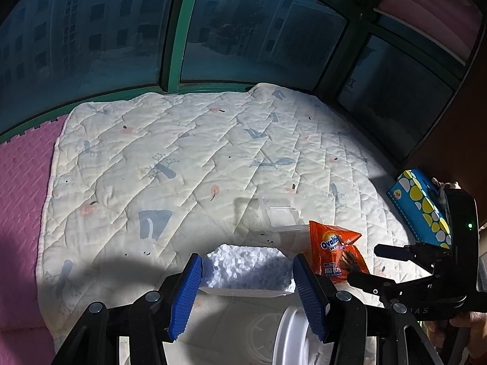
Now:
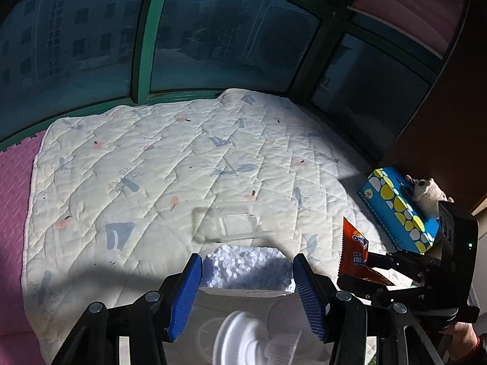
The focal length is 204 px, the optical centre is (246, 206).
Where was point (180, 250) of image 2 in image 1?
[222, 241]
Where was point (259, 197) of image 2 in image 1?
[299, 190]
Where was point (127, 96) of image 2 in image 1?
[156, 84]
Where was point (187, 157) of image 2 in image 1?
[224, 147]
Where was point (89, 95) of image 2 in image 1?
[116, 81]
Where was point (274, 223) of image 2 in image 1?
[314, 217]
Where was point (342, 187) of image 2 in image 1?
[373, 186]
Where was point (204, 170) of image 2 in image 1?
[243, 160]
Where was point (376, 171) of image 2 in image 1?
[406, 172]
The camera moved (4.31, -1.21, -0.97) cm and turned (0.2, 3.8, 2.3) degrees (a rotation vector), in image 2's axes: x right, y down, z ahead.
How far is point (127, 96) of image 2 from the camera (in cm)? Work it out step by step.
Match in image 1: (156, 84)
Lens distortion: too large to triangulate
Depth ≈ 42.3 cm
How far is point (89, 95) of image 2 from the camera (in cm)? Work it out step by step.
Match in image 1: (116, 81)
Lens distortion: too large to triangulate
Depth ≈ 34.7 cm
